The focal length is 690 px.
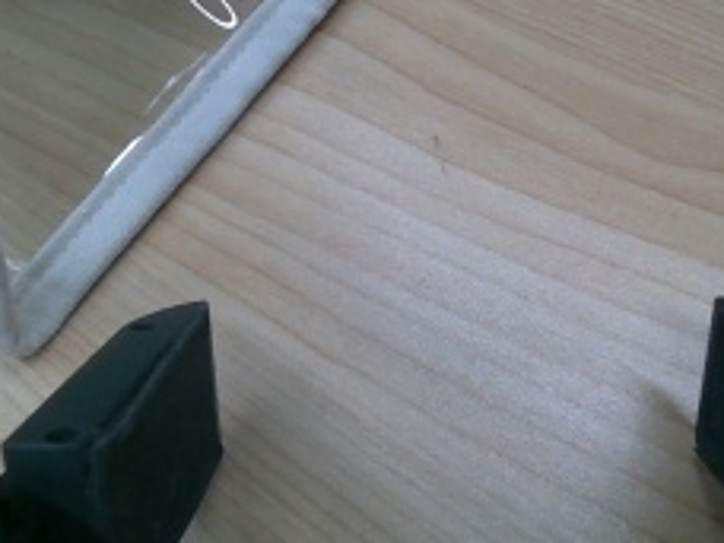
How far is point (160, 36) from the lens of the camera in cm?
15.4

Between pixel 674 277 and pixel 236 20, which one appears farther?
pixel 236 20

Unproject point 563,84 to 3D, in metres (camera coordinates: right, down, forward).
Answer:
(0.042, -0.039, 0.143)

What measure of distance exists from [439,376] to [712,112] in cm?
8.1

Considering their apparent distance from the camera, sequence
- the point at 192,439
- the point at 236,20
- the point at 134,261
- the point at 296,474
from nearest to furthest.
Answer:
the point at 192,439
the point at 296,474
the point at 134,261
the point at 236,20

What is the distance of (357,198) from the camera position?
0.430 feet

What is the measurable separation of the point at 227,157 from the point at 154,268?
0.027 meters

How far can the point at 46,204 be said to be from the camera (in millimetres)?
133

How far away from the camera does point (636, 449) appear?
0.105 metres

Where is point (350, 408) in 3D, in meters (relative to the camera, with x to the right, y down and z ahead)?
(-0.002, 0.022, 0.111)

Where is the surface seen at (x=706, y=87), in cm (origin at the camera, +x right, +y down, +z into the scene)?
(7.2, -3.9, 14.2)

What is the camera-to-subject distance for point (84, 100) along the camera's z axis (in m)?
0.146

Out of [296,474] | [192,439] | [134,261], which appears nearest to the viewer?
[192,439]

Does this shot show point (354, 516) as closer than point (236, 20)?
Yes

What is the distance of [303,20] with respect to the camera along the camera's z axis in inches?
5.90

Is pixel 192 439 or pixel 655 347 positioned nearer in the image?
pixel 192 439

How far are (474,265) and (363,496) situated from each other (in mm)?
45

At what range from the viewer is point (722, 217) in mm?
126

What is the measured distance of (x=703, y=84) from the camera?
0.467 ft

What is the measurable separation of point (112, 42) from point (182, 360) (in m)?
0.100

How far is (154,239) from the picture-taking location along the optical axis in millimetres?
129
